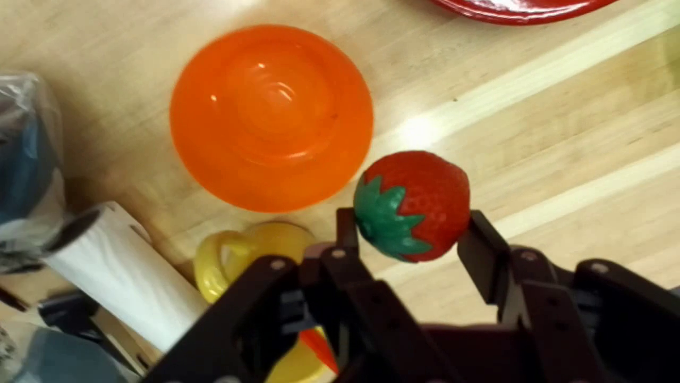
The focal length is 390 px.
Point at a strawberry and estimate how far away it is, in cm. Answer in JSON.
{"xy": [411, 193], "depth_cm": 14.5}
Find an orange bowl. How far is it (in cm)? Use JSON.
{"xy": [272, 108], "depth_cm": 26.7}
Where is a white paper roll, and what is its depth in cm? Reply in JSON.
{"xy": [109, 262], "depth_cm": 27.1}
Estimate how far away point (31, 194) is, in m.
0.21
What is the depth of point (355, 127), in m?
0.26
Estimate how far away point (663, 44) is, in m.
0.28
